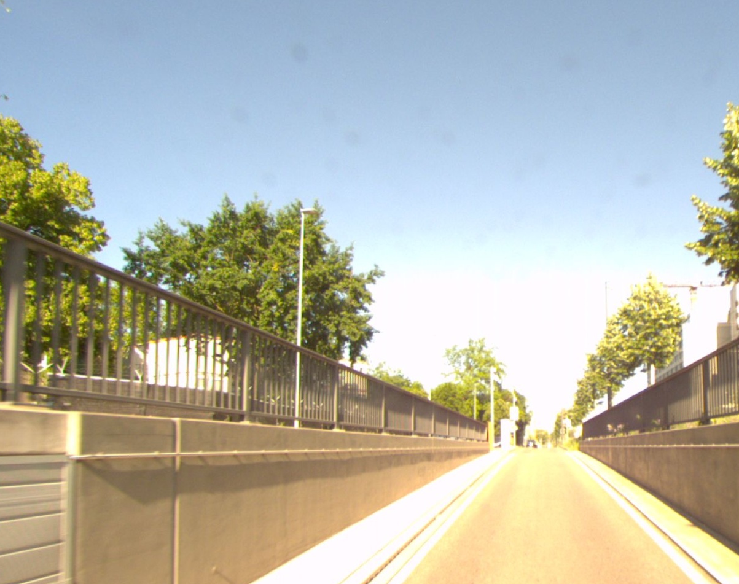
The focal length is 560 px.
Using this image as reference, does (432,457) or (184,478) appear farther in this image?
(432,457)

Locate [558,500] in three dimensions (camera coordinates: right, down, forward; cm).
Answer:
(359, 398, 1003)

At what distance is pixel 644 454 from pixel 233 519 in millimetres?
8241

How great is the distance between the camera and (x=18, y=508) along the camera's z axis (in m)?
3.42

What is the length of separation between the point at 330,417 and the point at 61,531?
4.76 m

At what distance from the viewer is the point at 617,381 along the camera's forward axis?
87.5 ft

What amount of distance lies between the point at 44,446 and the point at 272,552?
2803 millimetres

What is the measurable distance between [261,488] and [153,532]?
5.04 feet

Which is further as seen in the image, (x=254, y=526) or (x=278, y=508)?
(x=278, y=508)

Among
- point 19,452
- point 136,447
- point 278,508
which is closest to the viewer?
point 19,452

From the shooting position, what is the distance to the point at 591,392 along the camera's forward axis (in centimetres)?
3515

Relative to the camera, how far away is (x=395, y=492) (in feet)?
33.6

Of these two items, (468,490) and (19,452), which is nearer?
(19,452)

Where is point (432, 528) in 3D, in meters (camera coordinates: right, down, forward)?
(0.89, 3.59, 8.28)

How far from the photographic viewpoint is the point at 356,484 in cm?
826

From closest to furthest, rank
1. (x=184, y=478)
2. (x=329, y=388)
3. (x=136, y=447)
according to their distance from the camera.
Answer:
(x=136, y=447)
(x=184, y=478)
(x=329, y=388)

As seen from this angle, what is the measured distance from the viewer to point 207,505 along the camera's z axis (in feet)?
16.0

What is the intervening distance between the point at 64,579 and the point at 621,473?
12.8 m

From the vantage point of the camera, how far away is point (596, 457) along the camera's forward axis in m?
19.3

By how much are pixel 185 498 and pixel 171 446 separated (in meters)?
0.42

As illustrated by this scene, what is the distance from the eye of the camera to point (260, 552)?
555cm

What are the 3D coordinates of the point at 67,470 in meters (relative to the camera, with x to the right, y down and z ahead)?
(-1.68, 1.07, 3.76)

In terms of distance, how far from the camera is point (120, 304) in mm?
4641
